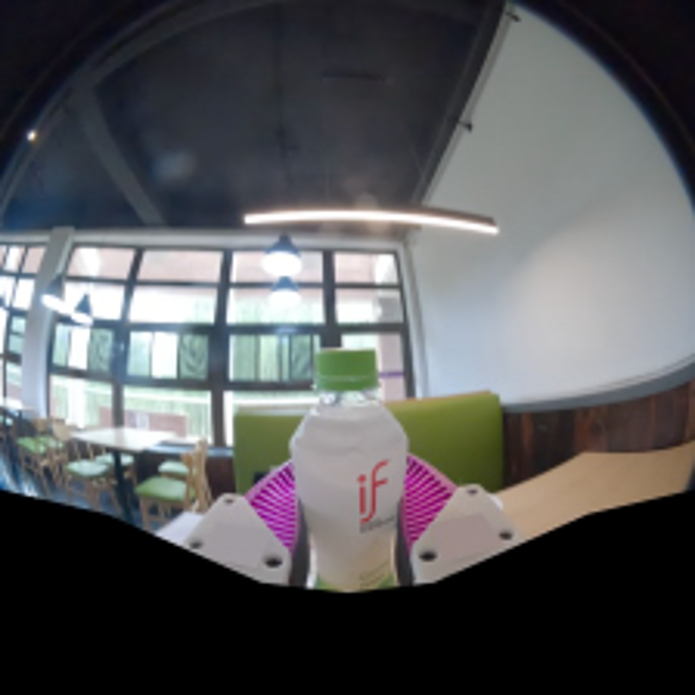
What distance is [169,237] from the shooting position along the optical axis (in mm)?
2733

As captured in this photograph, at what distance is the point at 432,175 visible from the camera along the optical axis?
7.497ft

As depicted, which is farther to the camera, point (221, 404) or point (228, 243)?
point (228, 243)

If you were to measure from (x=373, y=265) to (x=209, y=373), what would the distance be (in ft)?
8.402

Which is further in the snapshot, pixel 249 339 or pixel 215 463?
pixel 249 339

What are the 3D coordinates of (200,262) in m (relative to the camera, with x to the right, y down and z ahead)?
(-1.921, -1.095, 3.035)

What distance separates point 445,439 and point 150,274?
3.674 meters

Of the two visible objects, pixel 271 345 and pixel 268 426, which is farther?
pixel 271 345

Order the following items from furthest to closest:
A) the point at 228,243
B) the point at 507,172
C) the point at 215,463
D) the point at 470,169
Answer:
the point at 228,243, the point at 215,463, the point at 470,169, the point at 507,172

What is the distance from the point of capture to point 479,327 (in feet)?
6.354

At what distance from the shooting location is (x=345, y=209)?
1.035 meters

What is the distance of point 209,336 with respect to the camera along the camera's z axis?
291.5 cm

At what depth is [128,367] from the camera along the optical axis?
2.467 meters

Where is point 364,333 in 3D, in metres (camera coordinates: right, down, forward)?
(0.206, -0.160, 3.356)

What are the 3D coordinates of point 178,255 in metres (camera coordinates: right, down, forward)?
(-2.242, -1.196, 2.932)

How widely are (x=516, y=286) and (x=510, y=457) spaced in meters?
1.018

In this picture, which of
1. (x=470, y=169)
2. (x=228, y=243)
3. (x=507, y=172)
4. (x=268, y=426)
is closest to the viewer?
(x=268, y=426)

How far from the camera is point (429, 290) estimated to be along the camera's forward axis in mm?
2894

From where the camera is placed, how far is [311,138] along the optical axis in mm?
2180

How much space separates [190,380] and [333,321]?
186.2cm

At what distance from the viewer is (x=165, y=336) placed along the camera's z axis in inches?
107.15

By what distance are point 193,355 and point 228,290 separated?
35.51 inches

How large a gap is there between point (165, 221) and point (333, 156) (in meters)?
2.194
